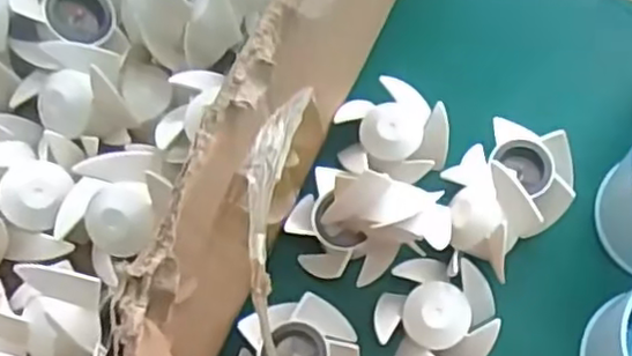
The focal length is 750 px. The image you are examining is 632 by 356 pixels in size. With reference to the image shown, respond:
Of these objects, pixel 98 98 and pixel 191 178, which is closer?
pixel 191 178

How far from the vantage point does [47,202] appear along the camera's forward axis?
0.904ft

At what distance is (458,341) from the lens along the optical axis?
0.263m

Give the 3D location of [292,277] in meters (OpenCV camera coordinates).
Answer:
(-0.008, 0.038, 0.292)

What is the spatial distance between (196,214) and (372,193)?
0.255 ft

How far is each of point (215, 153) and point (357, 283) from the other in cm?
11.8

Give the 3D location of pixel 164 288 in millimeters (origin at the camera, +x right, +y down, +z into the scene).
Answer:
(-34, 25, 176)

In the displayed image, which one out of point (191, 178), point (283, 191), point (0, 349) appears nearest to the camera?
point (191, 178)

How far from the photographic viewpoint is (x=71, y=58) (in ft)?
0.942

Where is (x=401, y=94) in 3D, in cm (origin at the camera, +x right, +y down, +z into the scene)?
(3.4, -3.3, 30.1)

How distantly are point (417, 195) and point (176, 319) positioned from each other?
9.2cm

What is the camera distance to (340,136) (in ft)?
1.011

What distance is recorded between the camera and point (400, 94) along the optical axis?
300 millimetres

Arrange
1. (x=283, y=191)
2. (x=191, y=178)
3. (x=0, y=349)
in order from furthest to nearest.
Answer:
(x=283, y=191)
(x=0, y=349)
(x=191, y=178)

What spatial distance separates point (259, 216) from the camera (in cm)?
21.0

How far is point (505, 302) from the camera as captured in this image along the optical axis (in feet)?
0.918

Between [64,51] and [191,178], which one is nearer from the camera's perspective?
[191,178]

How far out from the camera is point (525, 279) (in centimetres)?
28.3

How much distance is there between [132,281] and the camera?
0.175 meters

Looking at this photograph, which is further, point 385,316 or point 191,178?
point 385,316

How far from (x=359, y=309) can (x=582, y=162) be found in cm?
10.8

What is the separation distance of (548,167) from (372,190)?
0.074m

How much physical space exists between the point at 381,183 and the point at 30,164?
12.4 cm
